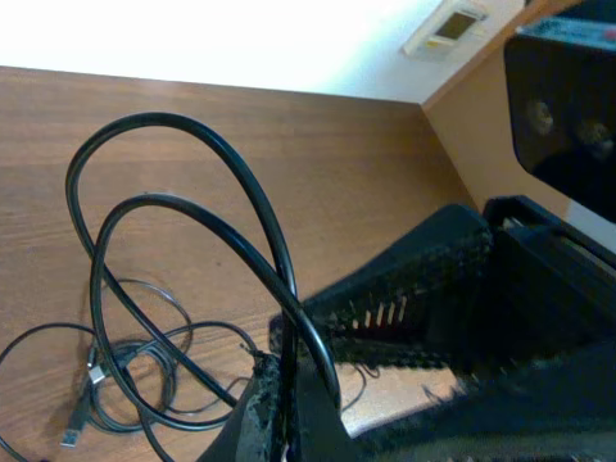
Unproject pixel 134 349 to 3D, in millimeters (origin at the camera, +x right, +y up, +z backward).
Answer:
(-184, -126, -434)

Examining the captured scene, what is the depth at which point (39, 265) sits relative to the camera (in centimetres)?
42.4

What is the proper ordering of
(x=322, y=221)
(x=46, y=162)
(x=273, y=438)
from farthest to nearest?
(x=322, y=221) → (x=46, y=162) → (x=273, y=438)

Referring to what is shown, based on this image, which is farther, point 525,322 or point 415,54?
point 415,54

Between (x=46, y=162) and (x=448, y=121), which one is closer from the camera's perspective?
(x=46, y=162)

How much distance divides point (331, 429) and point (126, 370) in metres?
0.423

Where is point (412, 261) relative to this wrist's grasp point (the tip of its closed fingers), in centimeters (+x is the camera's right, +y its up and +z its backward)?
(3.7, 2.4, -3.7)

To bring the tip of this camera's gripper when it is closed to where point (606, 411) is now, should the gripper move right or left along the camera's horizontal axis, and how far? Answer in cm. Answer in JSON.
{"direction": "right", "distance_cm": 6.3}

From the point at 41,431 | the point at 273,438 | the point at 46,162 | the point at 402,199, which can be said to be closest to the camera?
the point at 273,438

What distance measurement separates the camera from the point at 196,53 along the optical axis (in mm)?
616

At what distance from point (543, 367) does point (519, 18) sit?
0.958 meters

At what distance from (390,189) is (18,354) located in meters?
0.650

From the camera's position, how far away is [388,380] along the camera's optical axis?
60.6 cm

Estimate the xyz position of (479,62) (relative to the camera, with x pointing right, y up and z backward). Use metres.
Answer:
(0.380, 0.375, -0.933)

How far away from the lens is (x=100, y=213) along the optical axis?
0.486 metres

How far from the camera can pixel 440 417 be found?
0.301 feet

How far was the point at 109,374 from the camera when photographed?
413 millimetres

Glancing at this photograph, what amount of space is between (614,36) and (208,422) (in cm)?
46.4

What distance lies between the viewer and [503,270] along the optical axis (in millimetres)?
135

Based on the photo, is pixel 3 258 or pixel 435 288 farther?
pixel 3 258

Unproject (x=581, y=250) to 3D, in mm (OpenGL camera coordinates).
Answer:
(81, -6, -125)

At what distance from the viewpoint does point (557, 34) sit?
0.320ft

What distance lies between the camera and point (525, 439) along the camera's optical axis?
86 millimetres

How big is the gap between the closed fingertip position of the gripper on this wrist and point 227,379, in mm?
418

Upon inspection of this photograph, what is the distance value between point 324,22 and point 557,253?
0.637m

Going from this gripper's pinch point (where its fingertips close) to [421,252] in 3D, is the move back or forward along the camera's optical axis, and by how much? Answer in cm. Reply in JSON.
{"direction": "forward", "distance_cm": 3.8}

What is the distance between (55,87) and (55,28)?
0.073 meters
